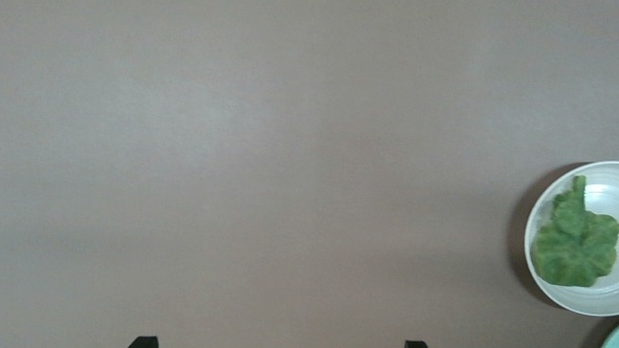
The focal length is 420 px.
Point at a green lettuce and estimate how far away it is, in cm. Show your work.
Pixel: (575, 244)
Opposite edges: (550, 221), (616, 253)
Size in the image = √((616 - 550)² + (253 - 221)²) = 73 px
Physical size ≈ 9.5 cm
Distance = focal length × physical size / size in the image = 420 × 9.5 / 73 = 54.7 cm
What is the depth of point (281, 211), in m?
0.562
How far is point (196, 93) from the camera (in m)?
0.550
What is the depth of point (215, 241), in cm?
57.3
